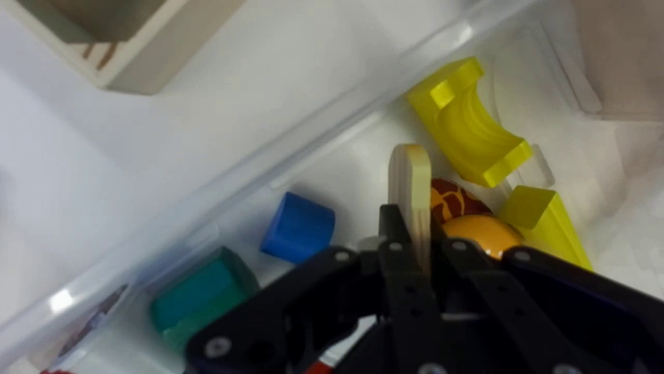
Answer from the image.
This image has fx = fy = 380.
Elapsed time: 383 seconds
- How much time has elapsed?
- 383 seconds have elapsed.
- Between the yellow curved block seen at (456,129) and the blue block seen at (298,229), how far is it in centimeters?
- ~9.8 centimetres
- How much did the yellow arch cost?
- I can't tell its price from the photo.
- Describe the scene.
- A black gripper holds a thin, pale piece over a clear plastic bin. The bin contains colorful items, including a yellow arch-shaped block, a blue block and a teal block. Part of a pale wooden box-like object shows at the upper left, on a white surface.
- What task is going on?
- Picking up or placing small objects
